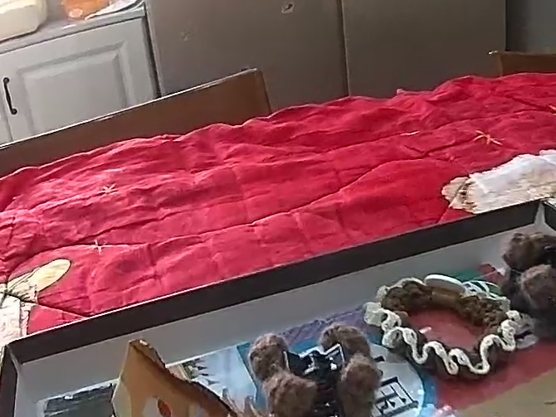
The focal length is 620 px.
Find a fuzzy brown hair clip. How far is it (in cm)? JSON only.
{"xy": [326, 386], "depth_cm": 26.1}
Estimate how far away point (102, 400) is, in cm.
28.6
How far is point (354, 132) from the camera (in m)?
0.586
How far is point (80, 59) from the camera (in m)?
1.544
